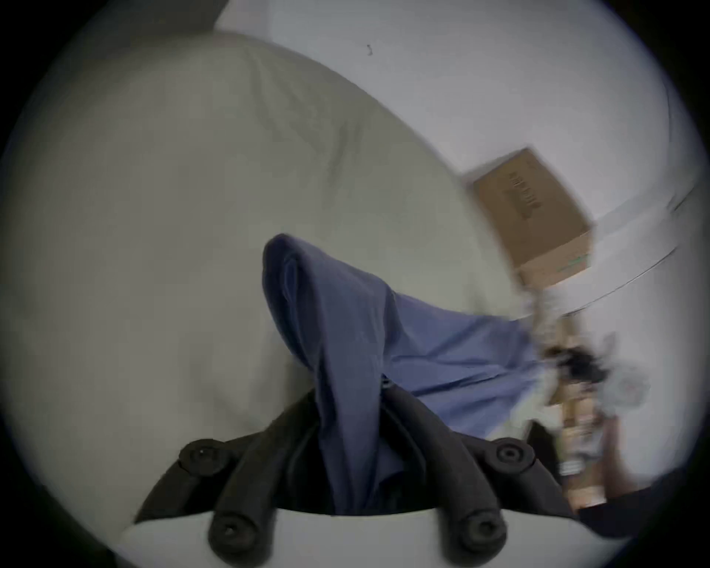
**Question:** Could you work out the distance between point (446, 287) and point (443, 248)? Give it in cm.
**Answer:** 8.5 cm

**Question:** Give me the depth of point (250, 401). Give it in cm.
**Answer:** 9.8 cm

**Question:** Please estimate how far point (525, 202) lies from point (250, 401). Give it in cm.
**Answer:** 123.3 cm

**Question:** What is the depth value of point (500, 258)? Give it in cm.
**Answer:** 74.0 cm

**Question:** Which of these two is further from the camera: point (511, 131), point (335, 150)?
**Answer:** point (511, 131)

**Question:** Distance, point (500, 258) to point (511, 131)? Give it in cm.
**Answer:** 73.0 cm

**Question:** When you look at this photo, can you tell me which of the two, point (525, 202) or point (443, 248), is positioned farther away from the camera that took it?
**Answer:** point (525, 202)

